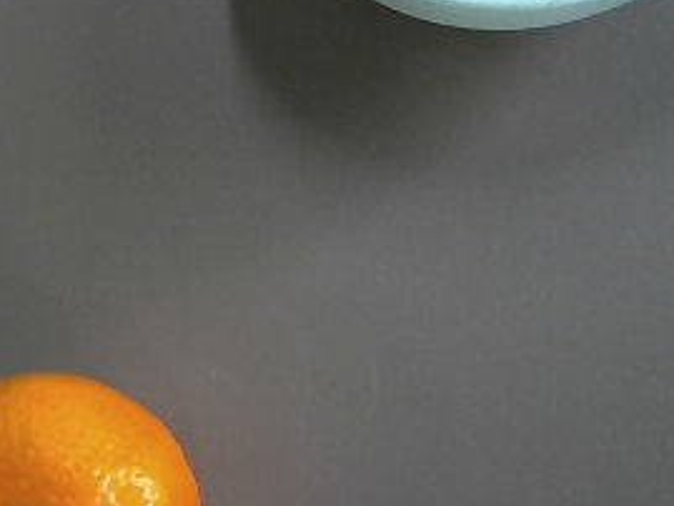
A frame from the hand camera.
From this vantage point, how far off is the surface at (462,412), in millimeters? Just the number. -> 295
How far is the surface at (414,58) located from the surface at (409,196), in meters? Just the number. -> 0.038
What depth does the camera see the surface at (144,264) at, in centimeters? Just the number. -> 30.7
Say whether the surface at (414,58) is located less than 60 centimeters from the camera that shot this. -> Yes
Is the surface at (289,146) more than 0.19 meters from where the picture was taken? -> Yes
